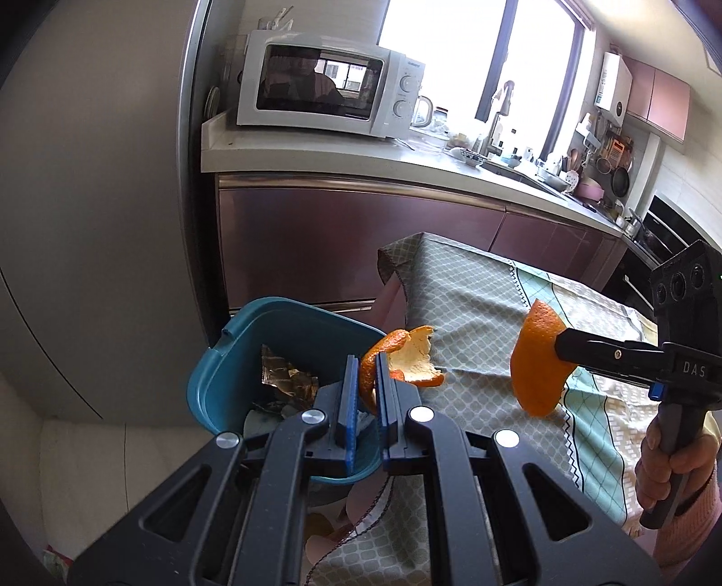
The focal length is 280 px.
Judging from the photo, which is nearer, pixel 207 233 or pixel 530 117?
pixel 207 233

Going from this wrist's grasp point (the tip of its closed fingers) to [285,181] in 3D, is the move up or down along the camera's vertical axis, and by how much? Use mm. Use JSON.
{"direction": "up", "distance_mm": 230}

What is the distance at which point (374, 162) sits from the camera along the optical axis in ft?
1.594

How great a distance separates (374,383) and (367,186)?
47.0cm

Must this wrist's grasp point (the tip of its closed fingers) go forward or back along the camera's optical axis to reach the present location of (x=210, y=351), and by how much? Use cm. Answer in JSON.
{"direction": "forward", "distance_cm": 12.0}

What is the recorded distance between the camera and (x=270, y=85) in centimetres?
47.5

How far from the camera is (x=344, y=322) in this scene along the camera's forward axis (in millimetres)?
328

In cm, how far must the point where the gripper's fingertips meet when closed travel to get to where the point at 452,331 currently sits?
16.9

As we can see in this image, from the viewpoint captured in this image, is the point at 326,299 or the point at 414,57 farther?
the point at 414,57

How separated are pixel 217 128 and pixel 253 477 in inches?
21.81

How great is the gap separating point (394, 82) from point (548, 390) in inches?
27.24

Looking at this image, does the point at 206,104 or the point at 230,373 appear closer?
the point at 230,373

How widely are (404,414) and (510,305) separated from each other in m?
0.309

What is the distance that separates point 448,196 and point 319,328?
44.6cm

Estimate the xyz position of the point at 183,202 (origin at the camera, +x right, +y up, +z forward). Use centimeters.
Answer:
(-27.1, 13.3, 33.9)

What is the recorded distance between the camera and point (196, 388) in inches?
8.42

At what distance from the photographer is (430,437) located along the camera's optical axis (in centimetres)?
7.1

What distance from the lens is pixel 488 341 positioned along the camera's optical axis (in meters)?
0.280

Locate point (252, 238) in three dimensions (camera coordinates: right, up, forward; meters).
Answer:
(-0.216, 0.103, 0.508)

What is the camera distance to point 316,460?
65 mm

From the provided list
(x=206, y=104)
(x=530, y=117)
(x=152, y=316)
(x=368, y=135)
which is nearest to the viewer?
(x=206, y=104)

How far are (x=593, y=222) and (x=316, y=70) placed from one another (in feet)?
4.248

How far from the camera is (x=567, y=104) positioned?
1.196 m

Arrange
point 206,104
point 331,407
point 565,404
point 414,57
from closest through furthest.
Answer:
point 331,407, point 565,404, point 206,104, point 414,57

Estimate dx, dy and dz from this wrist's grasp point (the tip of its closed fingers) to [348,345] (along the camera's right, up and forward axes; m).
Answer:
(-0.019, -0.033, 0.213)

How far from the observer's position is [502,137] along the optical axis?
3.670ft

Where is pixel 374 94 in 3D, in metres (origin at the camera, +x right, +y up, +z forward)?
(0.026, 0.478, 0.554)
